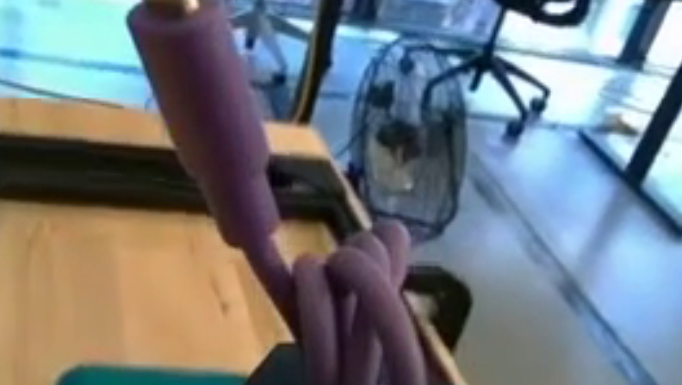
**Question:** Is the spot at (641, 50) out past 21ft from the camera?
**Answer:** nope

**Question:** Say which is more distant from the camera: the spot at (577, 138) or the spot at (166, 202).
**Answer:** the spot at (577, 138)

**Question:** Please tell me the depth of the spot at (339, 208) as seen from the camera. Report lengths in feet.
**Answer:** 2.3ft

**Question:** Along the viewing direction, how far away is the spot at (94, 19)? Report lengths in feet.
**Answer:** 10.5ft

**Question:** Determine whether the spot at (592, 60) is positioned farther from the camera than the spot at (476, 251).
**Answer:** yep

